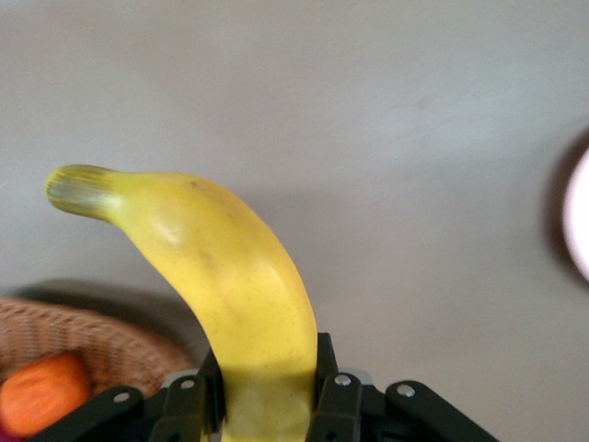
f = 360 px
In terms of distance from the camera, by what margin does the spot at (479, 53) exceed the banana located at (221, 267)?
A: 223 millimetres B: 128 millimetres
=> A: 223 millimetres
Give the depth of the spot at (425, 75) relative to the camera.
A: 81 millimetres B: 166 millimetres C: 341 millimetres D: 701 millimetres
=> C: 341 millimetres
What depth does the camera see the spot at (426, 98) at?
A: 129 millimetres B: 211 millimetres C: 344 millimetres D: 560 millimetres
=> C: 344 millimetres
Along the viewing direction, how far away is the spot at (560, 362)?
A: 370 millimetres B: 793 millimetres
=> A: 370 millimetres
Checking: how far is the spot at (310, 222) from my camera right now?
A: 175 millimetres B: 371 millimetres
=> B: 371 millimetres
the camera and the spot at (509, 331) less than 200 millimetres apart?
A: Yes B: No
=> B: No
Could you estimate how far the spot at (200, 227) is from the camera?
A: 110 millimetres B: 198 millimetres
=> A: 110 millimetres
